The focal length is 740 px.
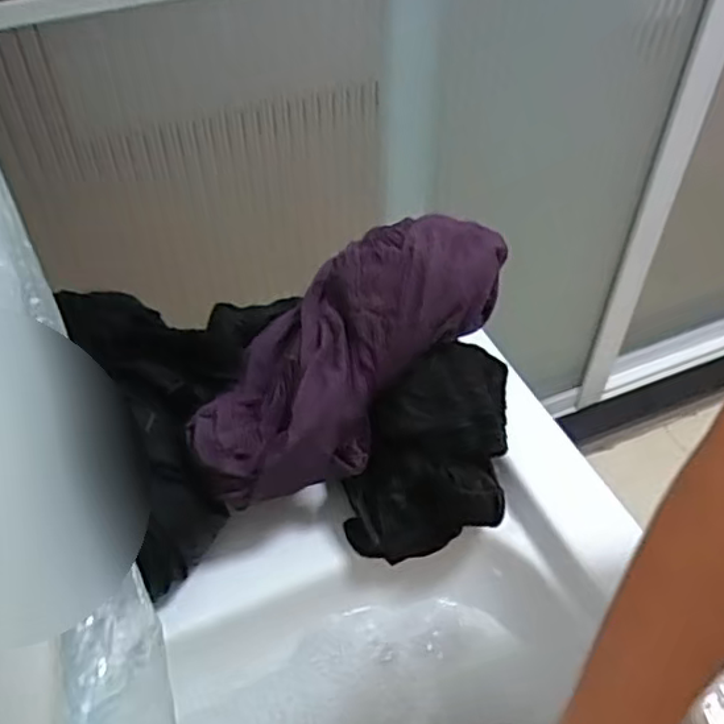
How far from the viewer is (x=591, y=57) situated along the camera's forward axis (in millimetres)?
1015

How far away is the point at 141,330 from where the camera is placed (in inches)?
19.38

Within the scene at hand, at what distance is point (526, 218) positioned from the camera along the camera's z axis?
1210 millimetres

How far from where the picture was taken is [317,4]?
766 mm

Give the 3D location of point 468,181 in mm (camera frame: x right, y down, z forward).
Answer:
(161, -273, 1116)

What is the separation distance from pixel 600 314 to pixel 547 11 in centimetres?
64.8

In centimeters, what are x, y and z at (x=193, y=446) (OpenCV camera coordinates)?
(-10.5, 5.3, 45.7)

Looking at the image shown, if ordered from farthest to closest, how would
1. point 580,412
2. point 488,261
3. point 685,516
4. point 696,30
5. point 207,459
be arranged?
point 580,412 → point 696,30 → point 488,261 → point 207,459 → point 685,516

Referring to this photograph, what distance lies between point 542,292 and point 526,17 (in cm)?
52.7

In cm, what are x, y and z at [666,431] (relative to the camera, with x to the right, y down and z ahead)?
(63.0, 14.5, 154.2)

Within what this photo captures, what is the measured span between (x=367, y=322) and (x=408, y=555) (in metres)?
0.165

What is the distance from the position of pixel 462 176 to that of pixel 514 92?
140 mm

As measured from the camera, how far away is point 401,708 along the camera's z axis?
1.630 feet

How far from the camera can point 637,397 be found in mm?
1597

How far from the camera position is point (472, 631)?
52.8 centimetres

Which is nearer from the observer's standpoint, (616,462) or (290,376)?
(290,376)

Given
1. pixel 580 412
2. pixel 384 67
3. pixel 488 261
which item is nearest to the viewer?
pixel 488 261

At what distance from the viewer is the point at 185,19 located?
2.321 ft

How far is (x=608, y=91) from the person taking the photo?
3.508 ft

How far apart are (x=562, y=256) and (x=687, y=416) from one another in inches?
20.66

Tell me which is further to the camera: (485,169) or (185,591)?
(485,169)

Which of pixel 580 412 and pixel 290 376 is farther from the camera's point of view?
pixel 580 412

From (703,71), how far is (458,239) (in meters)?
0.795
